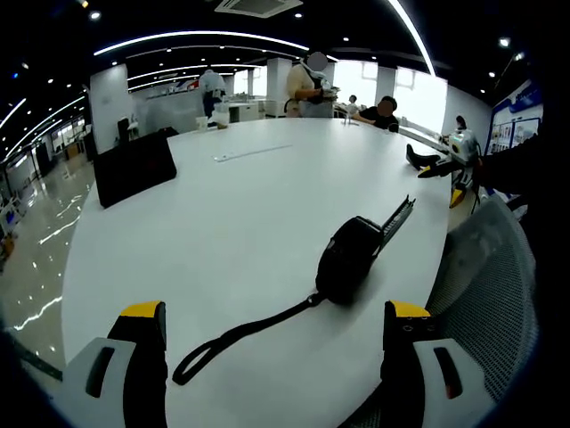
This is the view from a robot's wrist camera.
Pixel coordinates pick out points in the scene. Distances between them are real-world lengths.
point-to-point distance the point at (332, 78)–the point at (349, 68): 76cm
the point at (223, 285) depth (from camera): 21cm
the point at (349, 68) depth (from camera): 425cm
camera-to-point at (296, 69) distance: 135cm
camera range to the point at (149, 283): 19cm
estimated depth of the point at (332, 78): 488cm
point-to-point distance the point at (362, 124)–the point at (223, 285): 183cm
the point at (362, 124) camera range: 152cm
